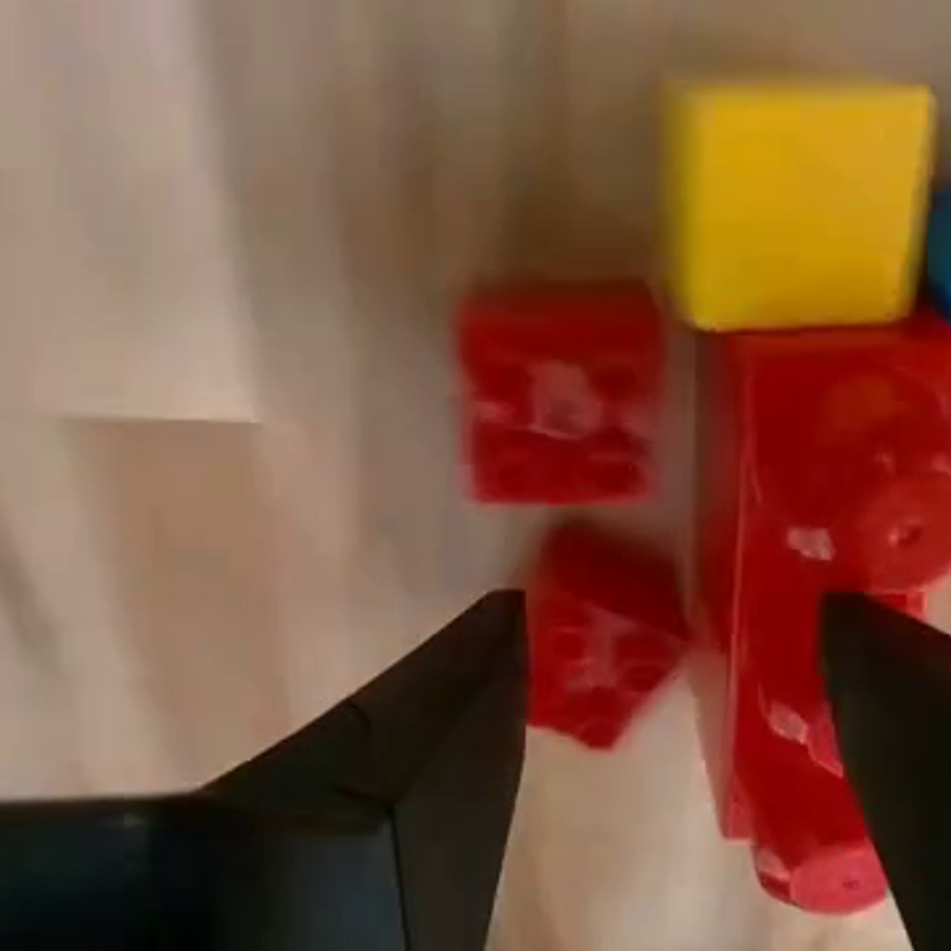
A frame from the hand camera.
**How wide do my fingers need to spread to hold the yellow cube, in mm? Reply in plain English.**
From the image, the width of the yellow cube is estimated at 33 millimeters.

